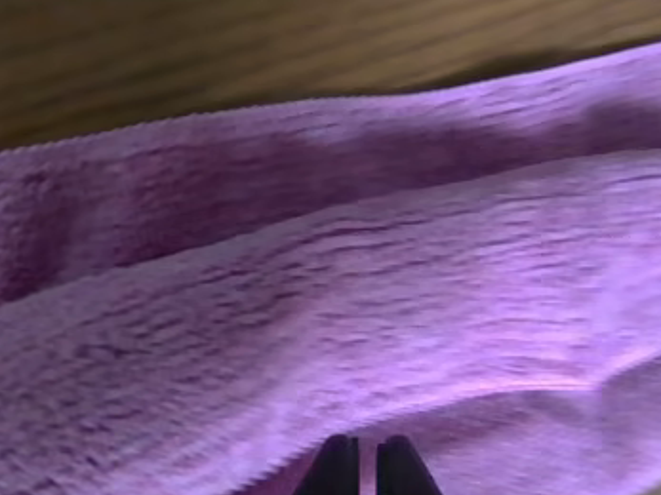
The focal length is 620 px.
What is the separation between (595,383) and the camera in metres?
0.170

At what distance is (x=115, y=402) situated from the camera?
0.389 feet

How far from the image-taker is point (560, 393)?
16.7 centimetres

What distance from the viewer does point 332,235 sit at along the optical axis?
13.5cm

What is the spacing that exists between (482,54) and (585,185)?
0.173 feet

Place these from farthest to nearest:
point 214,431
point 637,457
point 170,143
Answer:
point 637,457, point 170,143, point 214,431

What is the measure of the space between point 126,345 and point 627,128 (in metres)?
0.158

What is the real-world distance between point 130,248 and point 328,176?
5.1 cm

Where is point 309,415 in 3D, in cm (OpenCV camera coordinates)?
(-0.5, 3.8, 14.0)

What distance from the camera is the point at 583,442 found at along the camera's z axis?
16.4 centimetres

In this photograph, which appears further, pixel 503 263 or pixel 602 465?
pixel 602 465

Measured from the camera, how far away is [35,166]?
0.454 ft

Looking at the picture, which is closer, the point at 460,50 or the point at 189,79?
the point at 189,79

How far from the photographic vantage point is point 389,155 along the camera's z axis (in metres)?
0.165

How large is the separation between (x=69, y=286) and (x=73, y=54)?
0.056 meters

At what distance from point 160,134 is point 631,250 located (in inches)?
4.75

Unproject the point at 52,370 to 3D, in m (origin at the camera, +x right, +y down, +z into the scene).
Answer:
(-0.052, 0.023, 0.118)

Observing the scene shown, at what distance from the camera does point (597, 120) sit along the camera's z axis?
185mm

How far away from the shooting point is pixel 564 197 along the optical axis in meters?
0.148

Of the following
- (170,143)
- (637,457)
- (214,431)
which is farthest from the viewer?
(637,457)

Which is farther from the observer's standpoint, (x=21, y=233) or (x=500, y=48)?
(x=500, y=48)

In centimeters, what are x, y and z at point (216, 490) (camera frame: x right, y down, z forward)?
(-2.4, 5.1, 13.0)

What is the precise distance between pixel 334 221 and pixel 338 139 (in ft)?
0.106
